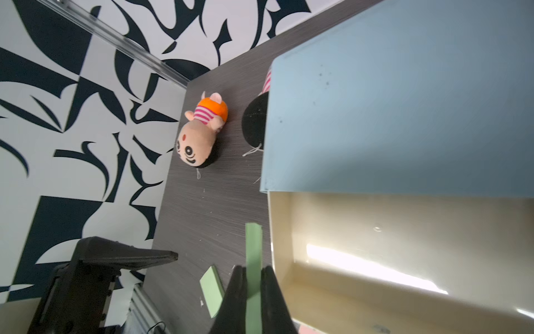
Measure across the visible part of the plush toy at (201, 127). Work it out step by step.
Actual span: about 17.7 cm
Opposite edges: (192, 165), (211, 94)
Span in the image = sqrt((211 - 192)^2 + (165 - 94)^2) = 73 px
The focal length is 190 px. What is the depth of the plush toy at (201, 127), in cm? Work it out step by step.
Depth = focal length * actual span / span in the image = 190 * 17.7 / 73 = 46.1 cm
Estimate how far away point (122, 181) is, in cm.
64.1
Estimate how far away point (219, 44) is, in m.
0.567
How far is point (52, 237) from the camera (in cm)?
52.3
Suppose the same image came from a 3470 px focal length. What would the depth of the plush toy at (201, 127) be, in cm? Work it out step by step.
Depth = focal length * actual span / span in the image = 3470 * 17.7 / 73 = 841.4 cm
